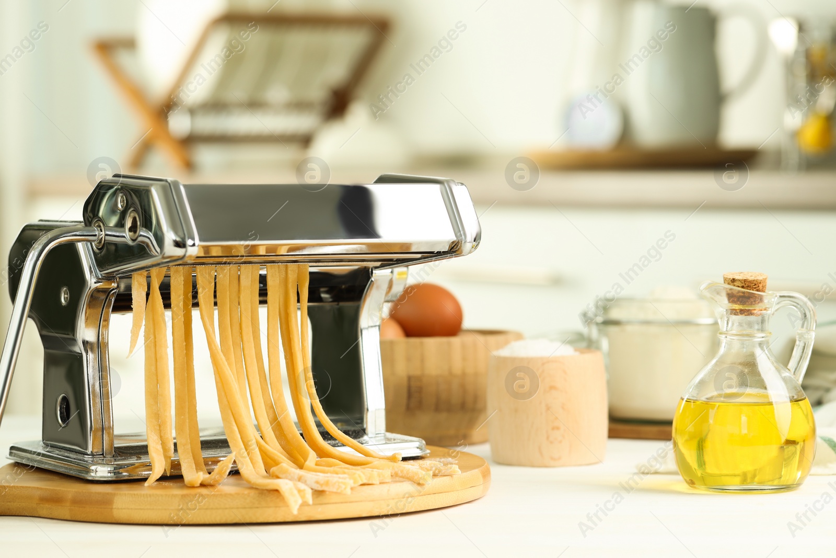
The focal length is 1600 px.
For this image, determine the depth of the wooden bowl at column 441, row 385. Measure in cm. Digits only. 121
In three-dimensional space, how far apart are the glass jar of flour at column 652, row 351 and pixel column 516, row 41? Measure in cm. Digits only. 135
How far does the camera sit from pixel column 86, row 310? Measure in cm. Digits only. 103
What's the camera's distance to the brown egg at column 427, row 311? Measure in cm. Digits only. 125
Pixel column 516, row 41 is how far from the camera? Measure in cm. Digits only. 252
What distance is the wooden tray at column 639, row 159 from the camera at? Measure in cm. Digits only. 215
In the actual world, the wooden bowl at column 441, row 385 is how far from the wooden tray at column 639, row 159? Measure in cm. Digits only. 101
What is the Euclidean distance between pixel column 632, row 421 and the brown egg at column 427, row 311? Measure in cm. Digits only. 19
